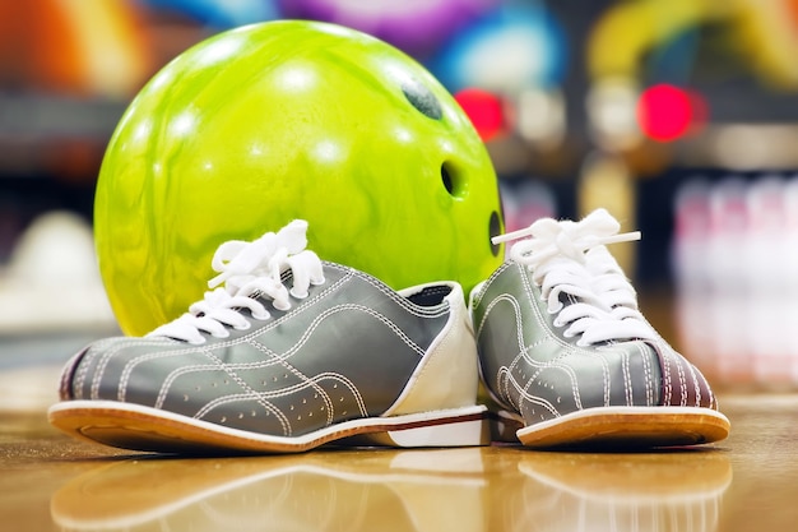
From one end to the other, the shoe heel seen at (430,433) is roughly 8.0 cm.
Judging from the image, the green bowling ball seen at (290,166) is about 22.0 cm long.
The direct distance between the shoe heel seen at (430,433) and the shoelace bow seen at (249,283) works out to 12.5 cm.
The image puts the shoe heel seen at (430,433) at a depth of 95.0 cm.
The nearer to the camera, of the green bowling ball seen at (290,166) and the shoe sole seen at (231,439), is the shoe sole.
